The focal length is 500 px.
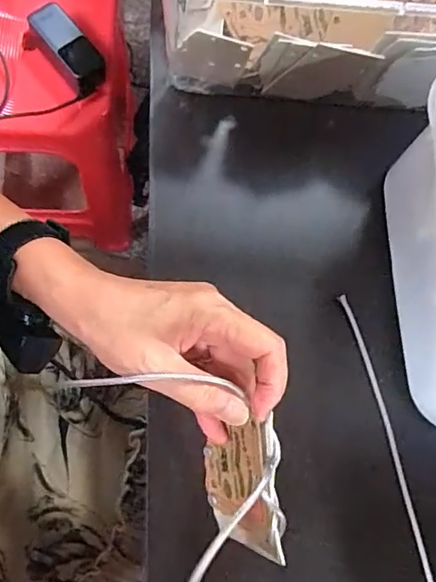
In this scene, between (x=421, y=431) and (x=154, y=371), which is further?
(x=421, y=431)

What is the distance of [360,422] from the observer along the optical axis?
391mm

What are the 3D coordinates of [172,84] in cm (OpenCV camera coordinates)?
(-4.0, -18.0, 42.3)

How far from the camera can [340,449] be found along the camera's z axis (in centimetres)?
39.1

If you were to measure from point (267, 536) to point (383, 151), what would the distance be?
30.5 centimetres

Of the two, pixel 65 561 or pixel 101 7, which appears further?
pixel 101 7

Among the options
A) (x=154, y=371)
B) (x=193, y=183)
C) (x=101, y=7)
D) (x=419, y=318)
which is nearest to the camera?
(x=154, y=371)

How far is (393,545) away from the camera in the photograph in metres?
0.380

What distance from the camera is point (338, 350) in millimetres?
402

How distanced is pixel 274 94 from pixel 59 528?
1.423 feet

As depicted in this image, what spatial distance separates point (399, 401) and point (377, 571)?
114mm

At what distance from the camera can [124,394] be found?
50.0cm

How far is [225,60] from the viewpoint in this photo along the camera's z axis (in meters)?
0.375

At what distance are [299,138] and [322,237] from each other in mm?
90

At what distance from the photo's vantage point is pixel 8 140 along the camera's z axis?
27.80 inches

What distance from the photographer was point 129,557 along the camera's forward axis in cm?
47.4

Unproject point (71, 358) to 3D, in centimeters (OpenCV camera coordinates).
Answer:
(-14.7, 6.6, 49.3)

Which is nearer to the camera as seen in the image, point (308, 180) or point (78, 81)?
point (308, 180)

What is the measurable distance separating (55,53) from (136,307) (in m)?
0.558

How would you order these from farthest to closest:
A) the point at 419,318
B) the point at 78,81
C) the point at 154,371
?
the point at 78,81
the point at 419,318
the point at 154,371

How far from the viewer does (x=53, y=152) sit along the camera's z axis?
731 mm

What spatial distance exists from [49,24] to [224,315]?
60.5cm

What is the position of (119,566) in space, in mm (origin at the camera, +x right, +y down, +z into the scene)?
(-93, 249, 475)
